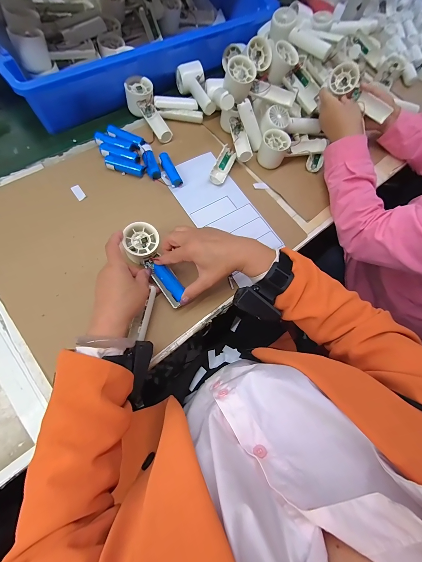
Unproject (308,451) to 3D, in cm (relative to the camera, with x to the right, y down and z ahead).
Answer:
(8.6, 15.2, 21.5)

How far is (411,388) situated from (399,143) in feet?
1.89

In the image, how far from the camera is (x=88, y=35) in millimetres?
516

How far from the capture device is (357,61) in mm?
606

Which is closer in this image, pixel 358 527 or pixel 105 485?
pixel 358 527

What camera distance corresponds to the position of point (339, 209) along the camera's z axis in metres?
0.47

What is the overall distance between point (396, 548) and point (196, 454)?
15.1 cm

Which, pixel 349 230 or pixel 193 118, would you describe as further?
pixel 193 118

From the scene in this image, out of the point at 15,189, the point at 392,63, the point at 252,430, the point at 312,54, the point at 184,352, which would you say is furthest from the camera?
the point at 184,352

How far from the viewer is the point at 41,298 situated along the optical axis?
387 mm

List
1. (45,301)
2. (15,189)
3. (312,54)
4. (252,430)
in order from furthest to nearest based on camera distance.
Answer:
1. (312,54)
2. (15,189)
3. (45,301)
4. (252,430)

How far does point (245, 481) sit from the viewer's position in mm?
197

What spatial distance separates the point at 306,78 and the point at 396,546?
733 mm

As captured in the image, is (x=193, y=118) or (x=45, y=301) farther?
(x=193, y=118)

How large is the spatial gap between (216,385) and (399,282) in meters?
0.43

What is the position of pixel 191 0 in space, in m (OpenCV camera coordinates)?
(-0.051, -0.751, 0.646)

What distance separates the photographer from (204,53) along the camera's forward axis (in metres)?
0.58

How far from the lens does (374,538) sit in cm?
14.5

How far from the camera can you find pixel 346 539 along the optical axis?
5.78 inches

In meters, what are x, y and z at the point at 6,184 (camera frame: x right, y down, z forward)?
(-0.378, -0.178, 0.446)

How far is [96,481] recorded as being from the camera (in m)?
0.24

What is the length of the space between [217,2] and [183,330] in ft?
2.90

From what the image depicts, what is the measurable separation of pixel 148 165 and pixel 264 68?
1.059 feet
